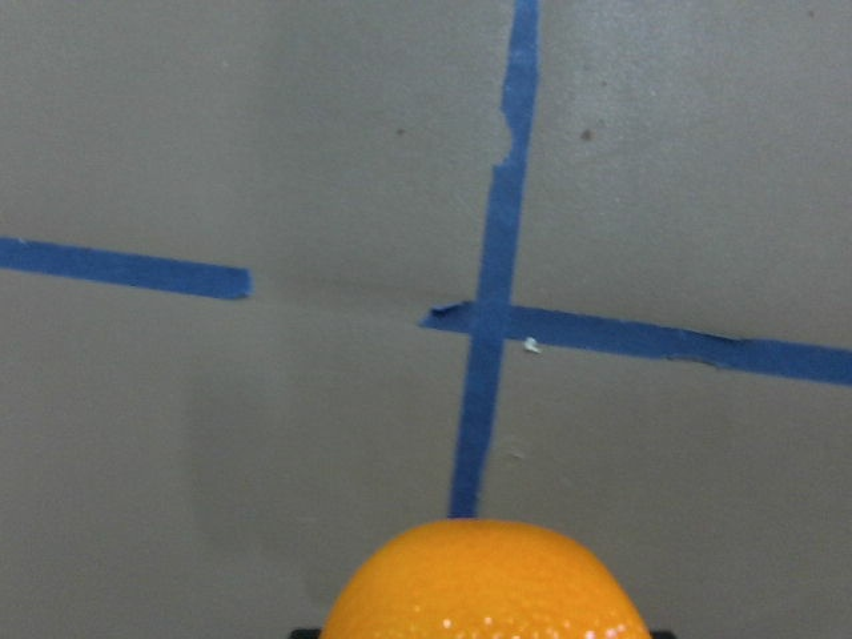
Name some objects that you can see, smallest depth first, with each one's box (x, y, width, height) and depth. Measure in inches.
blue tape: [421, 302, 431, 83], 6.7 in
blue tape: [449, 0, 89, 518], 7.0 in
blue tape: [0, 237, 252, 63], 7.4 in

